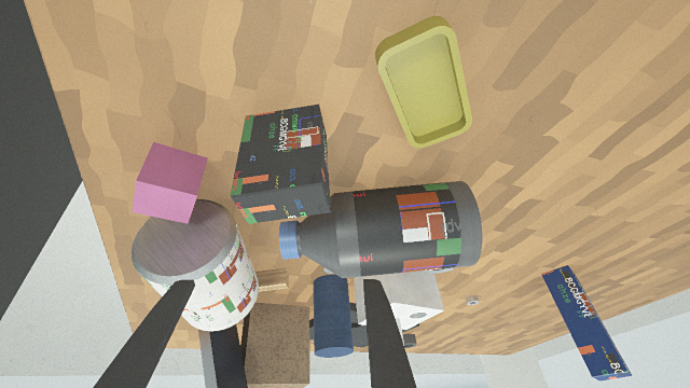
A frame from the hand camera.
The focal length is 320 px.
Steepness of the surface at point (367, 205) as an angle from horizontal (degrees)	87 deg
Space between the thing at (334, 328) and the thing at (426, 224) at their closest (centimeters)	10.8 centimetres
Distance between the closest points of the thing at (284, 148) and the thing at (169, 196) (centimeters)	4.0 centimetres
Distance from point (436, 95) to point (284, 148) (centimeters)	9.9 centimetres
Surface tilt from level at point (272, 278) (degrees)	89 deg
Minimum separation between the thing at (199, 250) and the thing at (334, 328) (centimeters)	8.1 centimetres
